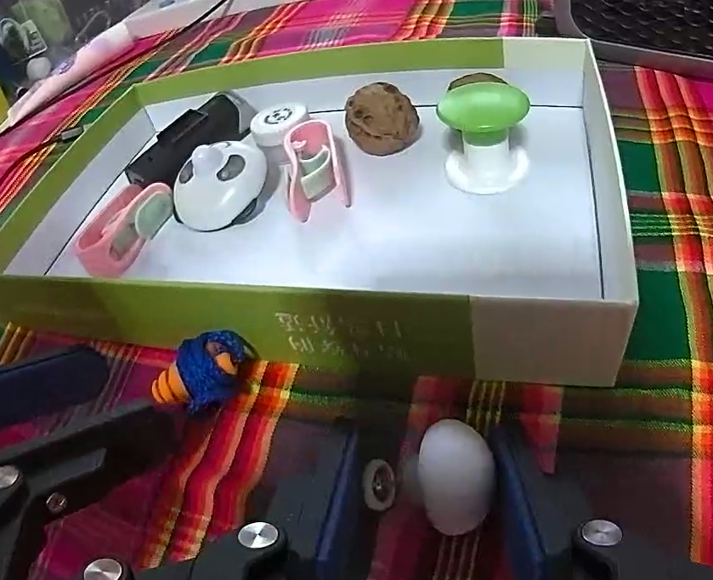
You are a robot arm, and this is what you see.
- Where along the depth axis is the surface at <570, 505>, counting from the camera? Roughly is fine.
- Approximately 8 cm.
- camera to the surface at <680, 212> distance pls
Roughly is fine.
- 16 cm.
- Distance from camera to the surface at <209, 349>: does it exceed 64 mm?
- Yes.
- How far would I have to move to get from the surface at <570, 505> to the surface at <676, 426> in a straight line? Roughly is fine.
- Looks like 5 cm.
